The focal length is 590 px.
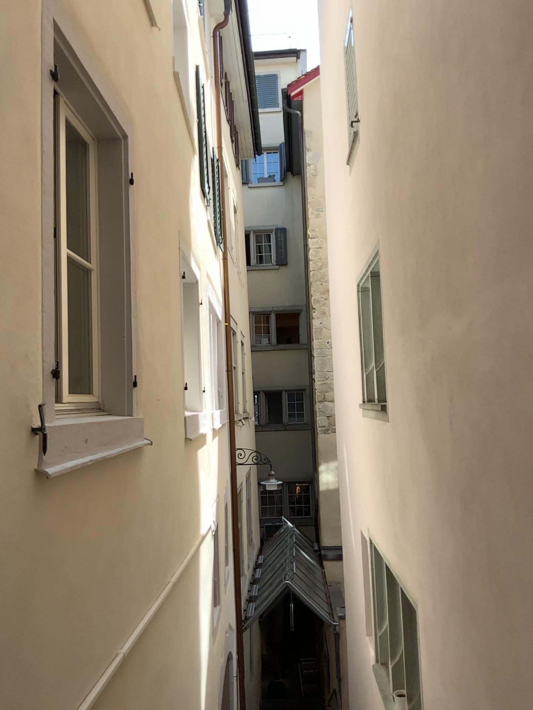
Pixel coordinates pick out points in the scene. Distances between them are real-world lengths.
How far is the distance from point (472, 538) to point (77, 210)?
2398mm

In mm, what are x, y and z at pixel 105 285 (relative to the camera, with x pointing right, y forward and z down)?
(-861, 3139, -358)

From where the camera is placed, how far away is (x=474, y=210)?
2.40 metres

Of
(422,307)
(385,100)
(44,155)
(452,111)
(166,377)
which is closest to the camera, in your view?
(44,155)

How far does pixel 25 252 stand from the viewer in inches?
74.3

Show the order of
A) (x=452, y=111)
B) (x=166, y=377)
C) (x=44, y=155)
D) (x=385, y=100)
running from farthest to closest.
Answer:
(x=385, y=100)
(x=166, y=377)
(x=452, y=111)
(x=44, y=155)

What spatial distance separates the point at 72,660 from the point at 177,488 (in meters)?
1.83

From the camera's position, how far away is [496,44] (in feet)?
6.86

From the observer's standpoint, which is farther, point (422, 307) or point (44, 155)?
point (422, 307)

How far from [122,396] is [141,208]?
1.16 m

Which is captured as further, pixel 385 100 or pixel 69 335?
pixel 385 100

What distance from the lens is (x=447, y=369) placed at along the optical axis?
2.94 m

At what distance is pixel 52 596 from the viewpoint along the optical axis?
6.61 ft

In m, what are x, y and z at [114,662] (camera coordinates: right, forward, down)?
(-0.69, 2.66, 1.40)

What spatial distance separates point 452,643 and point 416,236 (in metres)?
2.16

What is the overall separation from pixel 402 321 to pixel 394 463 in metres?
1.17

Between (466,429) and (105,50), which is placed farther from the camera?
(105,50)

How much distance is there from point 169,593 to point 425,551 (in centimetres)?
158

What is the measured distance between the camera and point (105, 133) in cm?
310

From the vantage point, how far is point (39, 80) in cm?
204

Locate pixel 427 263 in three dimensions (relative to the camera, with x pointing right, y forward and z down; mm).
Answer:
(862, 3184, -482)

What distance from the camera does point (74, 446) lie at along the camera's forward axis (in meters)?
2.23

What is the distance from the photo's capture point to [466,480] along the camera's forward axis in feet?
8.77
